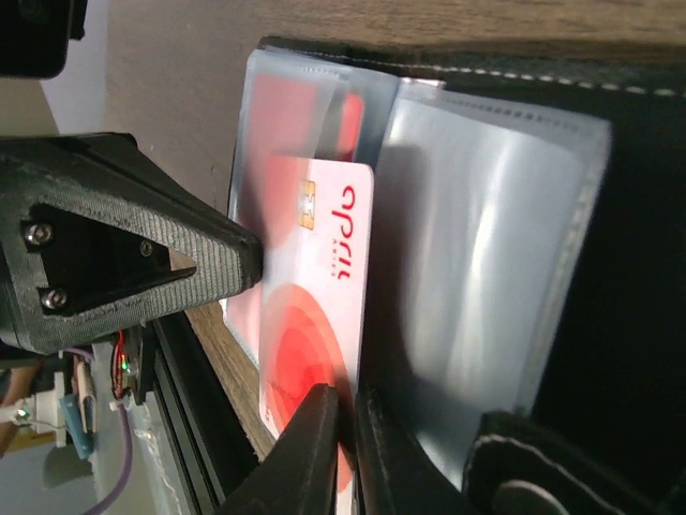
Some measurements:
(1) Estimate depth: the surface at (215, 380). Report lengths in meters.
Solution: Estimated at 0.223 meters.
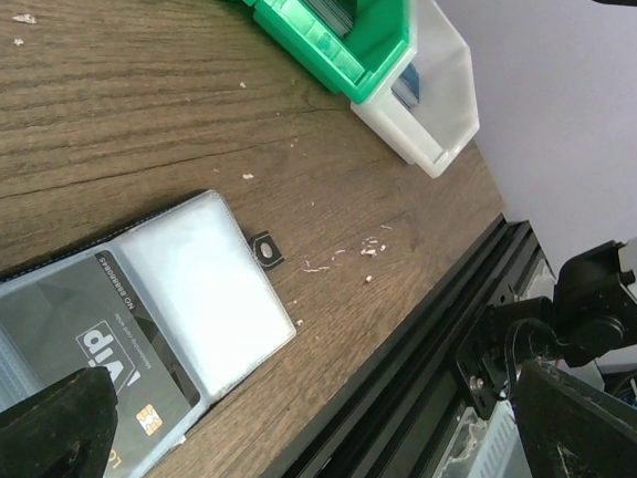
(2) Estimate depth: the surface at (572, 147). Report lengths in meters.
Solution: Estimated at 0.635 meters.
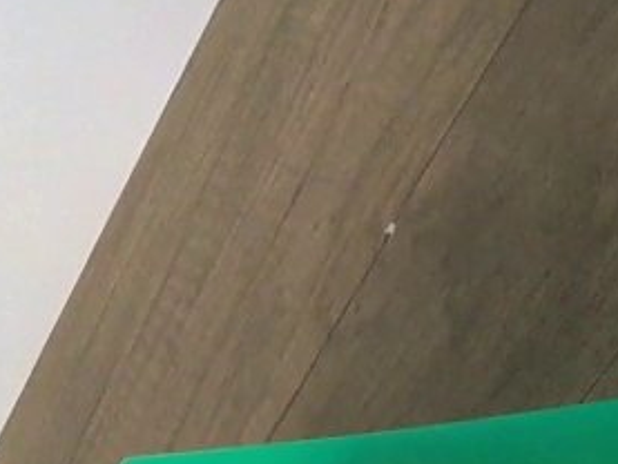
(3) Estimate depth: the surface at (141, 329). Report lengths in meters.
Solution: Estimated at 0.349 meters.
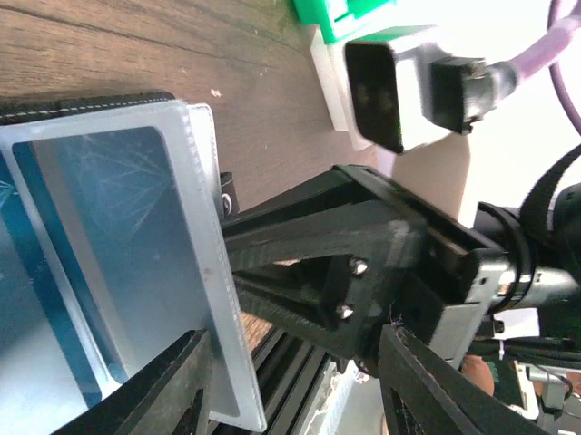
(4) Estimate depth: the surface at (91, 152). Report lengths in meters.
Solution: Estimated at 0.083 meters.
